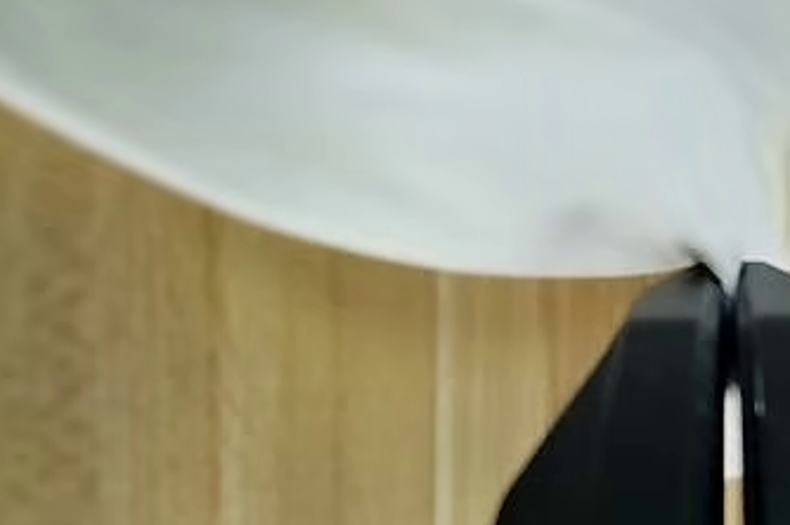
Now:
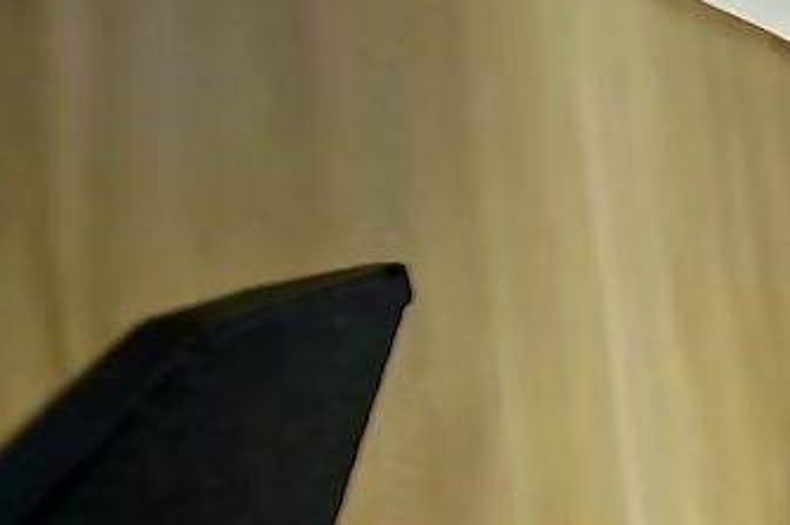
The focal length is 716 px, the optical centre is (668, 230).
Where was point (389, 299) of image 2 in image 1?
on the gripper
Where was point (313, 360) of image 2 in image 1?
on the gripper
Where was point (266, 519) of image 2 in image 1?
on the gripper
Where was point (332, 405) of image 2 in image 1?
on the gripper
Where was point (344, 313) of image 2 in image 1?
on the gripper
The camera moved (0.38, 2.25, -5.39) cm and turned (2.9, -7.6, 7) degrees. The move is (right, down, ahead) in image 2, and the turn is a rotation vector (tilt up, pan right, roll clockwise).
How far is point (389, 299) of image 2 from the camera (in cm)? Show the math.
Same point in image 1: it moves with the camera, so can't triangulate
Depth by eye ≈ 9.3 cm
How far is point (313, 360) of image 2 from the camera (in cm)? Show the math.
Same point in image 1: it moves with the camera, so can't triangulate
Depth by eye ≈ 7.9 cm
